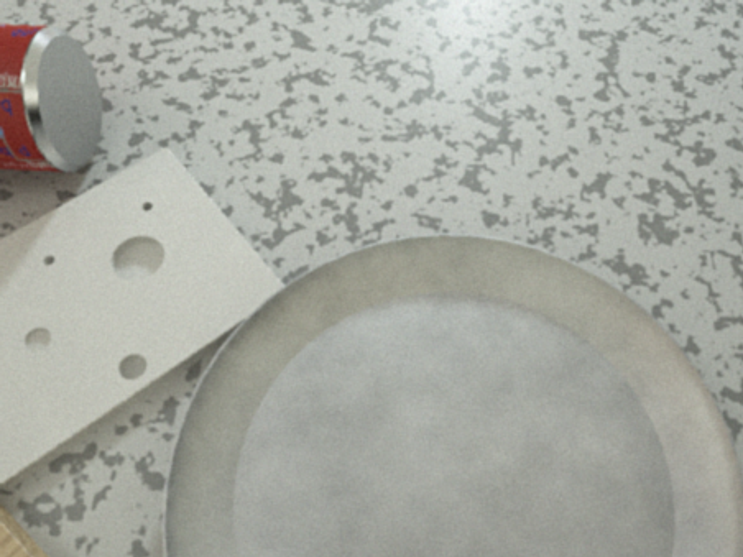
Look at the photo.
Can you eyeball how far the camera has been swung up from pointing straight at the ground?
29 deg

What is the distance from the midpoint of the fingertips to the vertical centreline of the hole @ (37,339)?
9 inches

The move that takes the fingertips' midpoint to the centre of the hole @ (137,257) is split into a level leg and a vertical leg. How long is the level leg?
9 inches

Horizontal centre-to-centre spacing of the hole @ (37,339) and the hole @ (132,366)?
2 inches

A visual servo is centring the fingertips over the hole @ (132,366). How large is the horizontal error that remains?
7 inches

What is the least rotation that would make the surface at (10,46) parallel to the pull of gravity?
89 deg

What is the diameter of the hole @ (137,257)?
1 inch

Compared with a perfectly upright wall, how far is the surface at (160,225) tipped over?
90 deg

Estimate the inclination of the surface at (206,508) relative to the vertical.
63 deg

